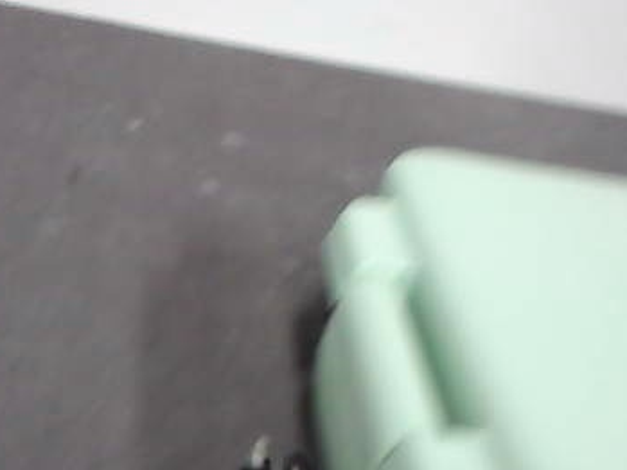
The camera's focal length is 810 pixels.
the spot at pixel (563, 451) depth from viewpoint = 21 centimeters
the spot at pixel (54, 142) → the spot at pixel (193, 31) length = 26 centimeters
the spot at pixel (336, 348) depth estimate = 28 centimeters
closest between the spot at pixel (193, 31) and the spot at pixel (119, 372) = The spot at pixel (119, 372)
